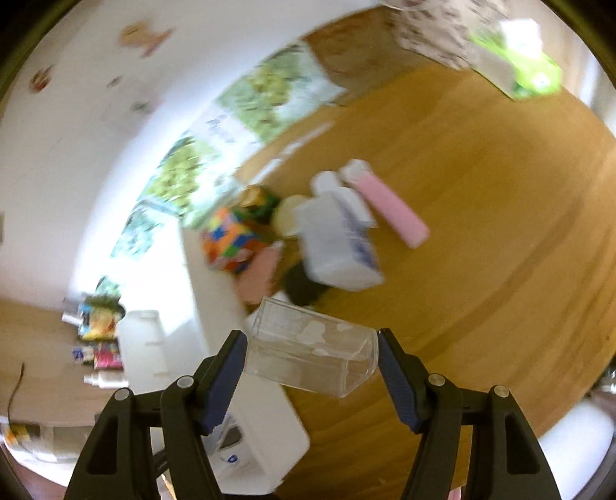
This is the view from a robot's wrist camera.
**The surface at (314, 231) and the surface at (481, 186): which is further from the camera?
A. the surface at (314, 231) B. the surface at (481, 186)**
B. the surface at (481, 186)

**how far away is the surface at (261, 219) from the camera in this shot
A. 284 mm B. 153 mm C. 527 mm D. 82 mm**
A. 284 mm

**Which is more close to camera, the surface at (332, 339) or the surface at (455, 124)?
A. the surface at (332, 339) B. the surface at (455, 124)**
A. the surface at (332, 339)

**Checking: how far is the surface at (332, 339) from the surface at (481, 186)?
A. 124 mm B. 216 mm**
B. 216 mm

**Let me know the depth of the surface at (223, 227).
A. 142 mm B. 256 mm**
B. 256 mm

